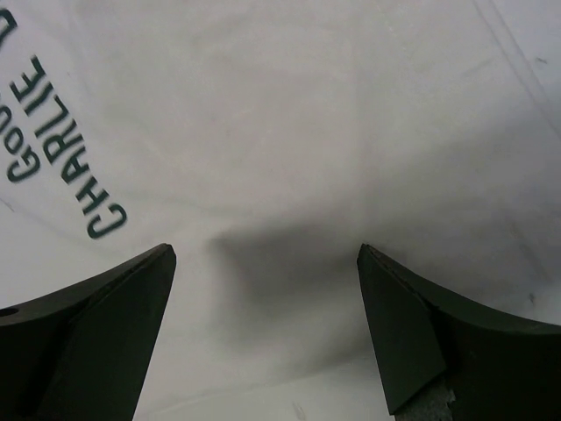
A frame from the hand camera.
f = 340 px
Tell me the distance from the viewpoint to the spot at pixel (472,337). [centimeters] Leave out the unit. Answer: 6.3
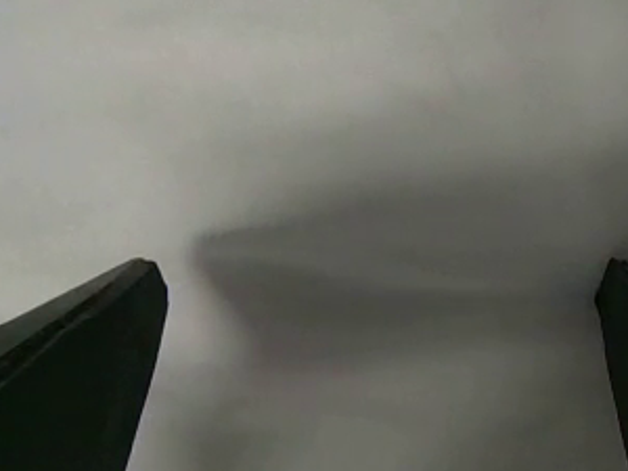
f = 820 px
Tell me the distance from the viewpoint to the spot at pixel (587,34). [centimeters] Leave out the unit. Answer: 12.7
